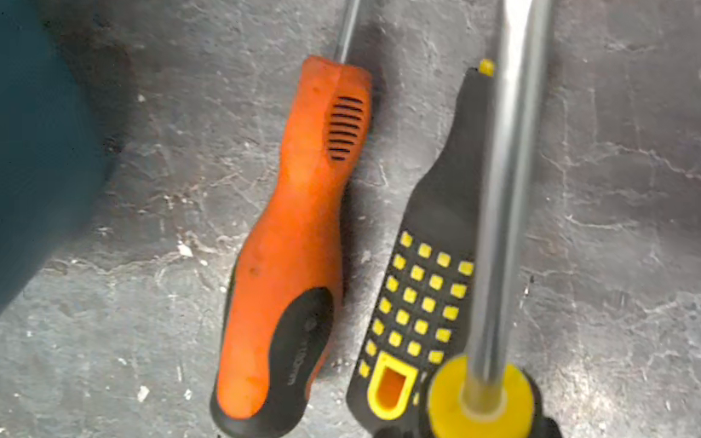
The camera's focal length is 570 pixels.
(1) How far back from the lens is the orange screwdriver at (286, 250) (centimetres)?
Solution: 15.6 centimetres
(2) How far back from the lens is the dotted screwdriver at (424, 270) (centimetres)?
Solution: 13.8 centimetres
(3) How far back from the lens is the spot at pixel (591, 218) (centimetres)?
Solution: 14.2 centimetres
(4) How far back from the lens is the spot at pixel (666, 365) (centimetres)?
Solution: 14.2 centimetres
